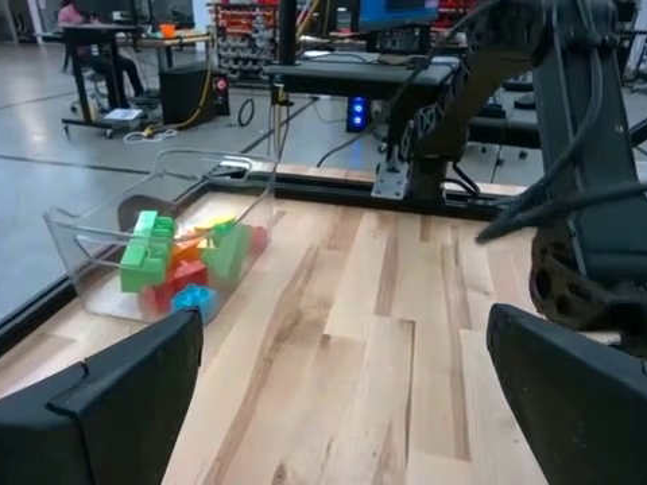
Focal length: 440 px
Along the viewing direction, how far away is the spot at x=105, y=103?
around 168.7 inches
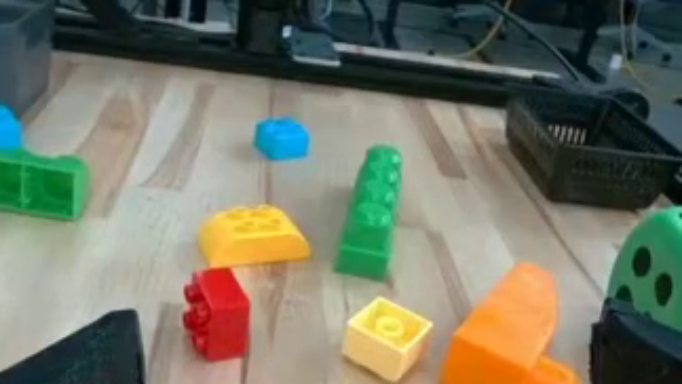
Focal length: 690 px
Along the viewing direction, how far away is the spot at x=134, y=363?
around 3.9 inches
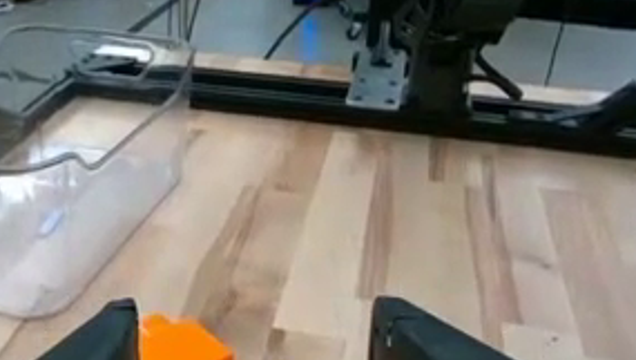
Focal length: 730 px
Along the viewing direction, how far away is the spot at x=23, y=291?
around 15.7 inches
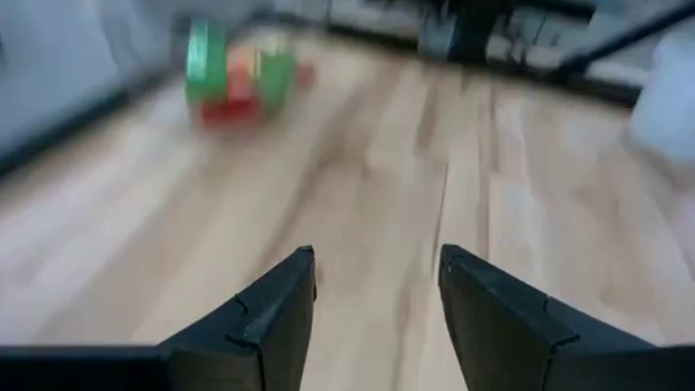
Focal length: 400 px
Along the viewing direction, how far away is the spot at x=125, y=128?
around 16.1 inches
